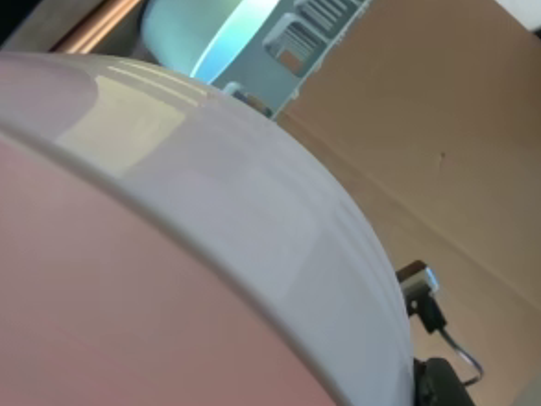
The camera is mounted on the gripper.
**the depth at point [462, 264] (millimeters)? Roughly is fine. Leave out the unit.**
1100

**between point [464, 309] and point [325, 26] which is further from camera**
point [464, 309]

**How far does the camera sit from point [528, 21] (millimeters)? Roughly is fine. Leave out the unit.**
1036

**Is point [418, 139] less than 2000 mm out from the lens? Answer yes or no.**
Yes.

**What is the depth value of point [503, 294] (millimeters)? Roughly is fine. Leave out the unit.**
1108

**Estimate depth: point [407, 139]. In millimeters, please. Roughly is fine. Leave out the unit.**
1065

